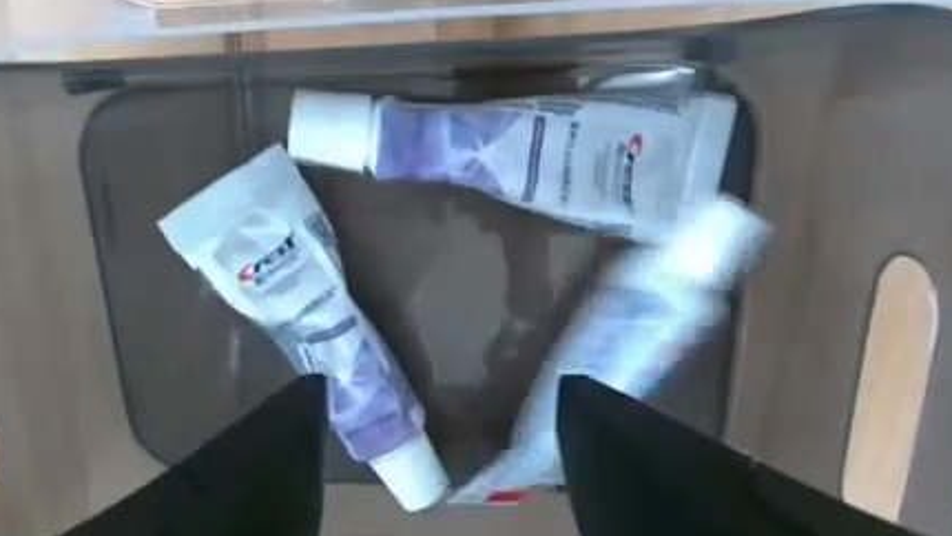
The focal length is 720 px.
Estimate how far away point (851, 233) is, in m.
0.173
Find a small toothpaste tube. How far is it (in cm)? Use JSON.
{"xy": [605, 162], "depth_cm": 16.4}
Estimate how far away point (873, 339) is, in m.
0.182
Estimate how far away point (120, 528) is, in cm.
6.3
